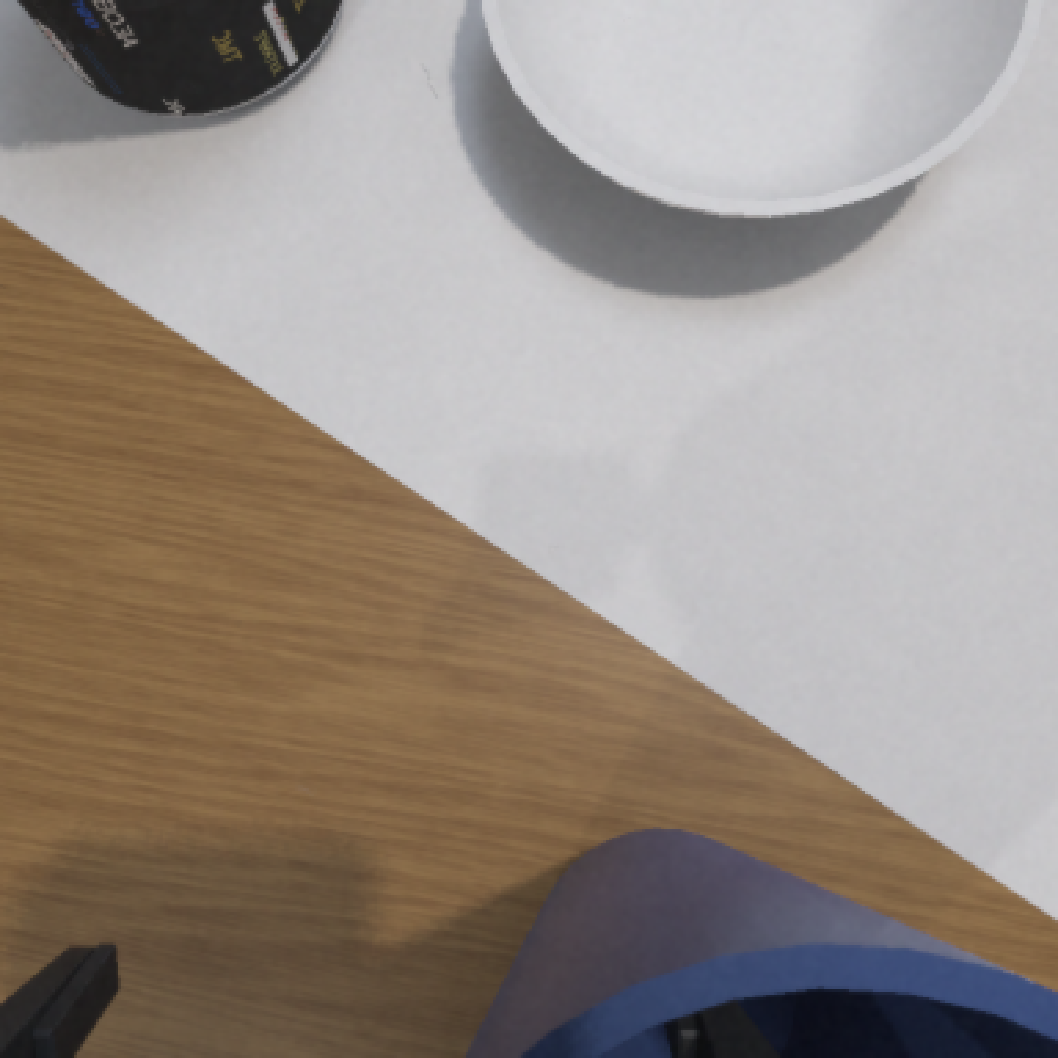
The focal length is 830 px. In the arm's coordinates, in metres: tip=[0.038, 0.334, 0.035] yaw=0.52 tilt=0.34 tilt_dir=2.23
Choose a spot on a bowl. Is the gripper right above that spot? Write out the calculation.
Bowl: pixel (761, 92)
Spot straight below the gripper: (454, 853)
Error right in the picture ≈ 0.070 m
Error up in the picture ≈ 0.166 m
Picture right, in the arm's axes = (cos(yaw), sin(yaw)) = (cos(0.52), sin(0.52)) = (0.868, 0.497)
Picture up, in the arm's axes = (-sin(yaw), cos(yaw)) = (-0.497, 0.868)
Move = error right × picture right + error up × picture up = 0.070 × (0.868, 0.497) + 0.166 × (-0.497, 0.868) = (-0.022, 0.179) m
Goal = tip + move = (0.038, 0.334) + (-0.022, 0.179) = (0.016, 0.513) m
Length of the move = √((-0.022)² + 0.179²) = 0.180 m
Lined up (within 0.02 m)? 0.180 ≥ 0.02, so no
